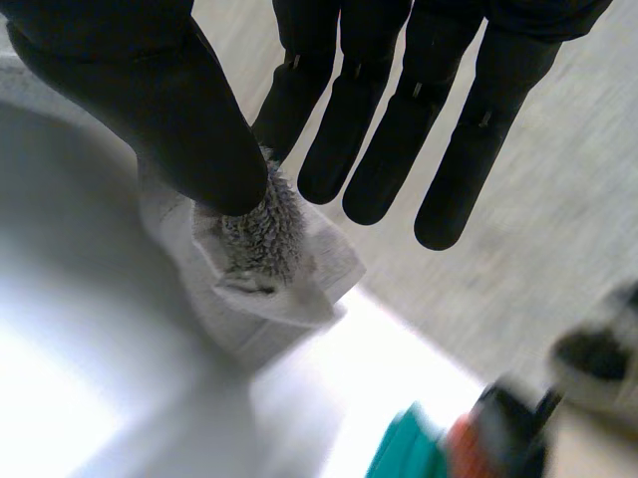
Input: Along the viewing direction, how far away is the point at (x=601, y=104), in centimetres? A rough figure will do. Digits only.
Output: 42
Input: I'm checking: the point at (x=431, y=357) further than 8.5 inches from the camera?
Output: yep
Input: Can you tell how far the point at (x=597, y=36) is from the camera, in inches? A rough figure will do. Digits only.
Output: 16
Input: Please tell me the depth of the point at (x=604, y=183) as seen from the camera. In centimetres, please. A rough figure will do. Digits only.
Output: 43
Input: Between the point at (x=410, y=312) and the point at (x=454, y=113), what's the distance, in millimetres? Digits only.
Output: 265
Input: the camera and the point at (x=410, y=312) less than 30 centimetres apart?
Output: nope
